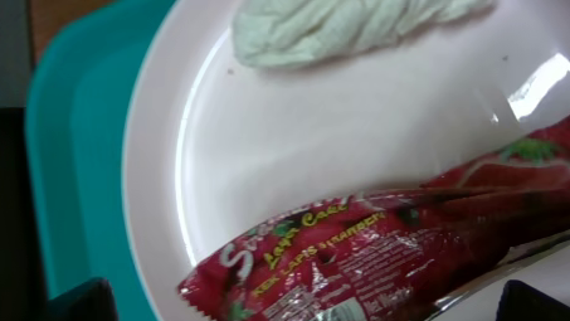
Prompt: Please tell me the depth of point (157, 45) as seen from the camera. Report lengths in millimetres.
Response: 167 millimetres, roughly.

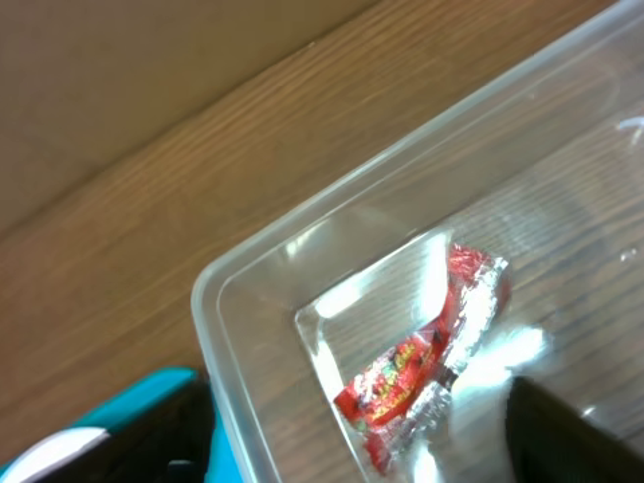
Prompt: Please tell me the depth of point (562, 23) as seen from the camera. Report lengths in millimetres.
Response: 309 millimetres, roughly.

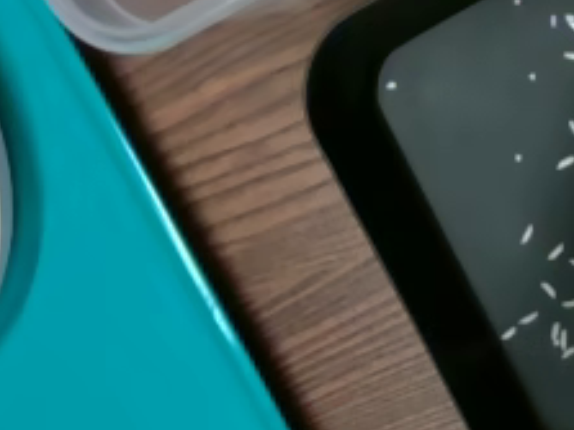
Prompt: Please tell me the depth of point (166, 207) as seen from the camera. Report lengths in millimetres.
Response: 290 millimetres, roughly.

